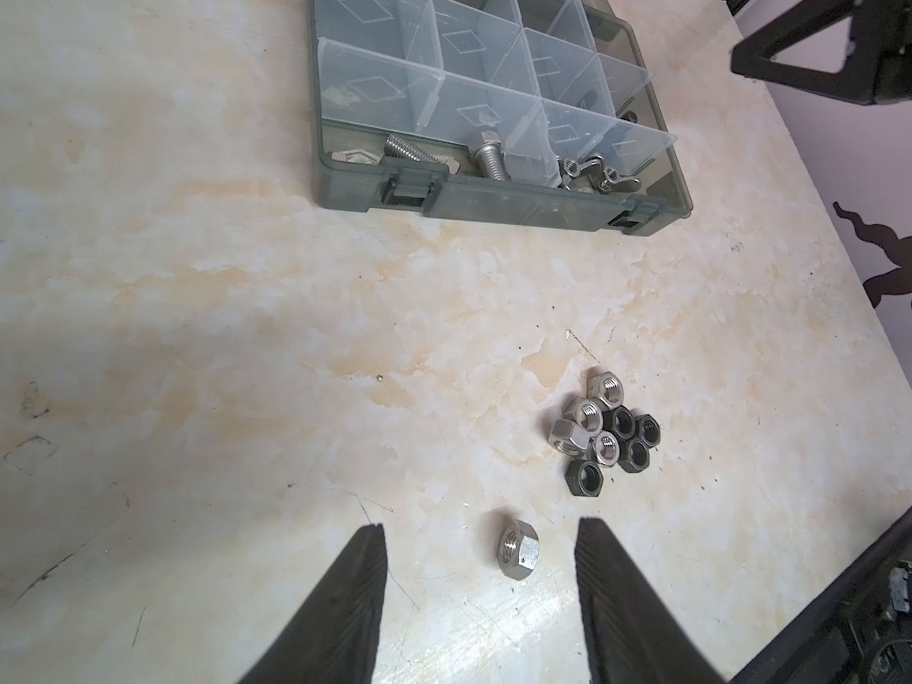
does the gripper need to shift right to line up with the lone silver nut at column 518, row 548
Yes.

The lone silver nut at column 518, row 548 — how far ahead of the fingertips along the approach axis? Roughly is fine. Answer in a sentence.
In the gripper's forward direction, the gap from the tips to the lone silver nut at column 518, row 548 measures 0.08 meters.

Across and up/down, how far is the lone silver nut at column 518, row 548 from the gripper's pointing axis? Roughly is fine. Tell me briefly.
The gripper should go 0.02 meters right and 0.11 meters down.

